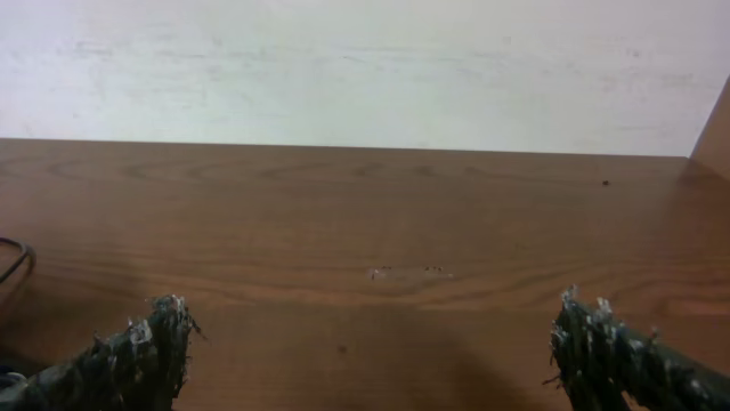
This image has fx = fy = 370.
From the wrist camera view, how far is the wooden side board at (252, 228) from the fingertips in m? Answer in a sentence.
That's about 0.340 m.

